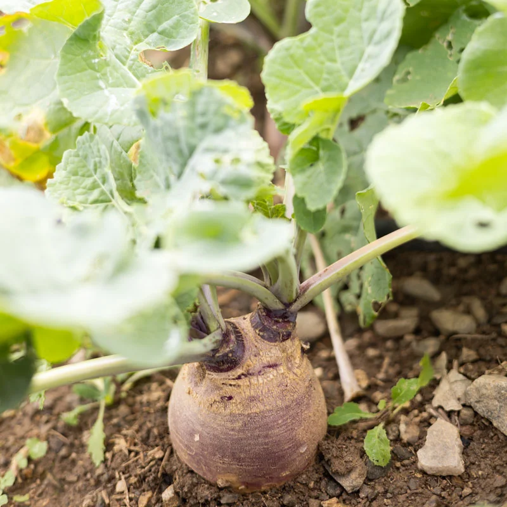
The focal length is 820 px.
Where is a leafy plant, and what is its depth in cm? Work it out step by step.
Position in the image: (385, 412)
Opposite edges: (364, 449), (430, 362)
Size in the image = sqrt((430 - 364)^2 + (449 - 362)^2) = 109 px
Real size ≈ 8.3 cm
Depth = focal length * real size / size in the image = 820 * 8.3 / 109 = 62.4 cm
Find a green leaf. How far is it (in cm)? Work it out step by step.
Position in the image: (200, 141)
Opposite edges: (141, 96), (265, 191)
Size in the image = sqrt((265 - 141)^2 + (191 - 96)^2) = 156 px
Real size ≈ 9.0 cm
Depth = focal length * real size / size in the image = 820 * 9.0 / 156 = 47.3 cm
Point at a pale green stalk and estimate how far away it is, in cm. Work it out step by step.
Position in the image: (350, 265)
Opposite edges: (289, 308), (413, 227)
Size in the image = sqrt((413 - 289)^2 + (308 - 227)^2) = 148 px
Real size ≈ 10.0 cm
Depth = focal length * real size / size in the image = 820 * 10.0 / 148 = 55.4 cm
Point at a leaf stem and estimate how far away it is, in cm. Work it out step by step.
Position in the image: (117, 364)
Opposite edges: (32, 383), (218, 343)
Size in the image = sqrt((218 - 32)^2 + (383 - 343)^2) = 190 px
Real size ≈ 11.6 cm
Depth = focal length * real size / size in the image = 820 * 11.6 / 190 = 50.1 cm
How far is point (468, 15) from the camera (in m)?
0.706
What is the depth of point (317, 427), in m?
0.608
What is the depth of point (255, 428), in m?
0.580
